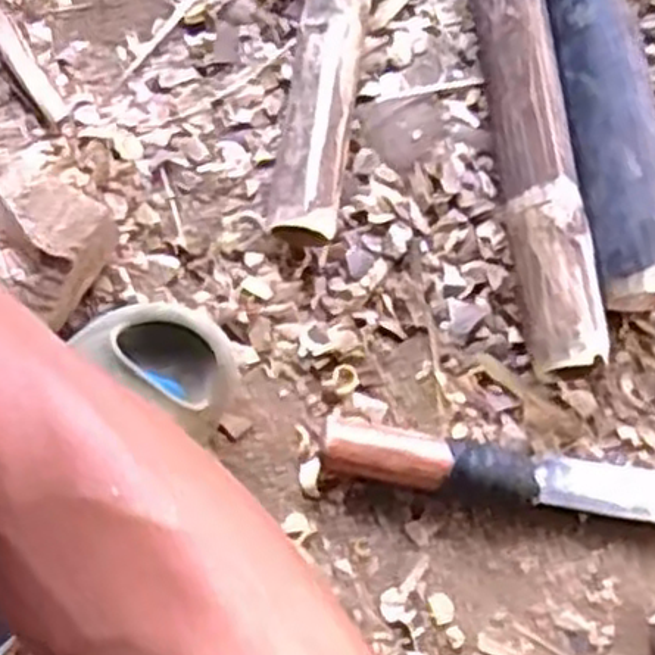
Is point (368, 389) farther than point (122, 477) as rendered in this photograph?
Yes

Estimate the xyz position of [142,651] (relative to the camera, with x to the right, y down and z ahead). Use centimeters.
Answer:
(-4.2, 7.3, 22.8)

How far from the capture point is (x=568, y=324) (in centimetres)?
65.7

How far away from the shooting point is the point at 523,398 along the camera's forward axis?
69.9 cm

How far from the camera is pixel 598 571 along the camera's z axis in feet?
2.21

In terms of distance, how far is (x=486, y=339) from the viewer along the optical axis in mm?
705

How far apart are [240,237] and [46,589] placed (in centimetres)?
50.3

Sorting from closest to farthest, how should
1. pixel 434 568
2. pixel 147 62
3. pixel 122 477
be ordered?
1. pixel 122 477
2. pixel 434 568
3. pixel 147 62

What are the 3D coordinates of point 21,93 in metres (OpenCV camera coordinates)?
(-0.237, -0.181, 0.742)

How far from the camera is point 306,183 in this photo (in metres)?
0.68

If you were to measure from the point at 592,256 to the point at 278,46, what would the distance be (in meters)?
0.28

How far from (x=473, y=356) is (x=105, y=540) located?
19.50 inches

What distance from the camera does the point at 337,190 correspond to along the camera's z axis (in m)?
0.69

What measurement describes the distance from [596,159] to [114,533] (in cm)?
54.2

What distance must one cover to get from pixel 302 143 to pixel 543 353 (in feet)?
0.70

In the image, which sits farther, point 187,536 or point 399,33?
point 399,33

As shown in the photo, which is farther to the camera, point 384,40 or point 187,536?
point 384,40

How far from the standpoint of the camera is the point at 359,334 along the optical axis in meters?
0.70

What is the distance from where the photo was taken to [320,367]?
69.4 cm

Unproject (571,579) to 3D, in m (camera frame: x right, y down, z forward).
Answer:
(0.153, 0.159, 0.671)

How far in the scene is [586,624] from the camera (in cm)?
66.2

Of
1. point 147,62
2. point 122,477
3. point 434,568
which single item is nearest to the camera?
point 122,477

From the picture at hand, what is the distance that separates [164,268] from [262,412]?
12.5 cm
